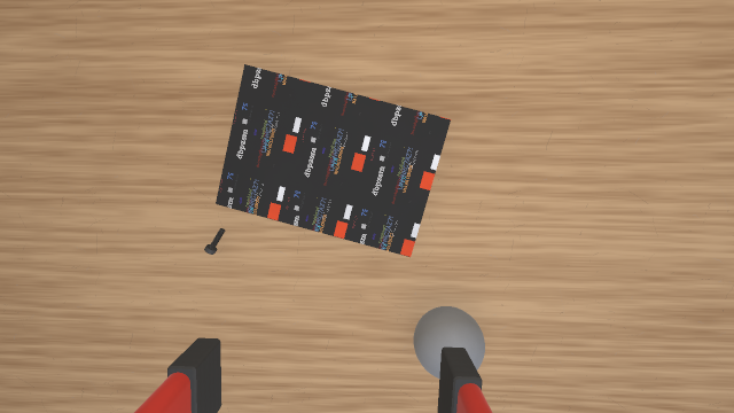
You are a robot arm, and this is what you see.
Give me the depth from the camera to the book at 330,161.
It's 12.7 inches away.

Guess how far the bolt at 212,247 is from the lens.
Roughly 13.4 inches.

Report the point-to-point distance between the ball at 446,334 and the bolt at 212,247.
Around 9.7 inches, point to point.

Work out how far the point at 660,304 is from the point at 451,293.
About 8.4 inches, straight-line.

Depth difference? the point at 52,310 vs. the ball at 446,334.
Just about 3.1 inches.

